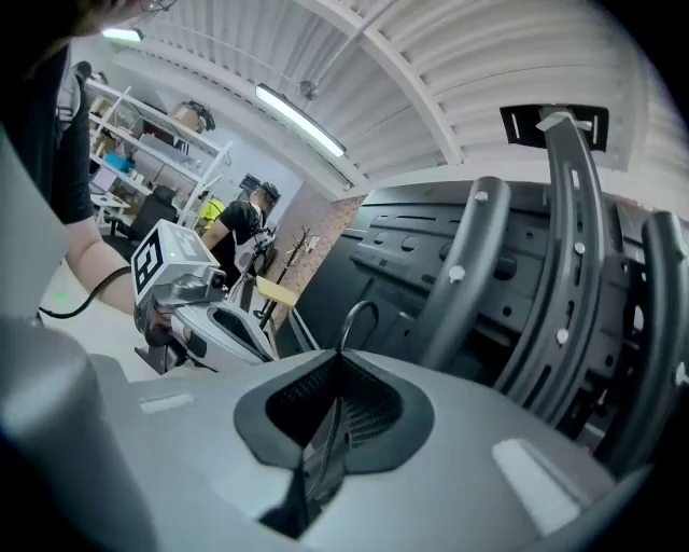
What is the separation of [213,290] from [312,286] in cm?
36.2

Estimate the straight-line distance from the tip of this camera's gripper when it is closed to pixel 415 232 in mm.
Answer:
203

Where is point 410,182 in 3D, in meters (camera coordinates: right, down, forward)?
(0.656, -0.882, 1.413)

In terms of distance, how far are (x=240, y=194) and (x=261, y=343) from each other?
134.08 inches

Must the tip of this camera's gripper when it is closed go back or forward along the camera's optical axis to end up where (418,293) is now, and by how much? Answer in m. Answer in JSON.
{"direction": "forward", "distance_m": 0.087}

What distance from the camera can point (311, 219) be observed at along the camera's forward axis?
3.083 metres

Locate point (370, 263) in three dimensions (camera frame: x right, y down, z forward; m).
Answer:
(0.044, -0.015, 0.262)

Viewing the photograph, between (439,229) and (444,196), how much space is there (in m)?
0.217

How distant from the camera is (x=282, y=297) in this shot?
180.4 centimetres

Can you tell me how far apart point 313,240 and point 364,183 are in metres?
1.144

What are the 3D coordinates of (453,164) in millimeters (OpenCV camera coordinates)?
(951, -938, 1097)

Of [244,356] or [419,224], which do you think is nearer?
[244,356]

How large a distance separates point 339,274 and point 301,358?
0.353 m

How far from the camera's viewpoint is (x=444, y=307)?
128 mm

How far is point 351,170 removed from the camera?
2.149 meters

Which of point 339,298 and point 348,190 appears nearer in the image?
point 339,298

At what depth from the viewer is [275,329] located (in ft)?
6.999

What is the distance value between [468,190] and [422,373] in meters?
0.420

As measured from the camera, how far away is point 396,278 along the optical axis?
0.712 feet

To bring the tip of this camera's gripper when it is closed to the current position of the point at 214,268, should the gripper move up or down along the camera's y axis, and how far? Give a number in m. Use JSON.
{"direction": "up", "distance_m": 0.057}

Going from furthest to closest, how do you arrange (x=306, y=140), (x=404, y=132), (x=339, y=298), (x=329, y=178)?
(x=329, y=178), (x=306, y=140), (x=404, y=132), (x=339, y=298)

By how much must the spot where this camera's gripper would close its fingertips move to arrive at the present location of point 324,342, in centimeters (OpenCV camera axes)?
(-3.7, 10.6, 24.8)

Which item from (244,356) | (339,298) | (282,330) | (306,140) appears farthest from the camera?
(306,140)

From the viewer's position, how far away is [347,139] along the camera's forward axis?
169.8 centimetres

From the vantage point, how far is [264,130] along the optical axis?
71.55 inches

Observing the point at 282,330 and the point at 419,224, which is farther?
the point at 282,330

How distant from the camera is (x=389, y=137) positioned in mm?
1386
